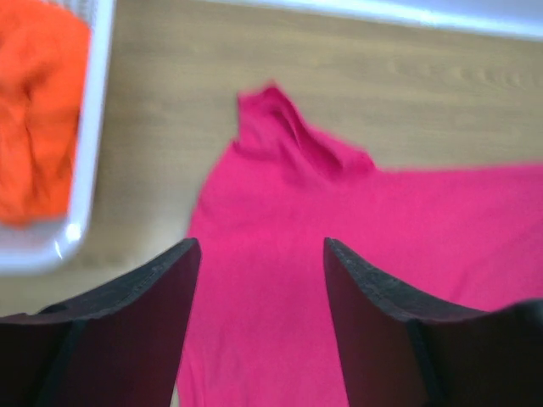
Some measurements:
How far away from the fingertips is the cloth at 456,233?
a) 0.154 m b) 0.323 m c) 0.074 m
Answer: b) 0.323 m
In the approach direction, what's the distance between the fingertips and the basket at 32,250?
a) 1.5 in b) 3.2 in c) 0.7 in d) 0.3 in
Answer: a) 1.5 in
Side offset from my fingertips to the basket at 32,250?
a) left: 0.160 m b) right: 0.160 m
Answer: a) left: 0.160 m
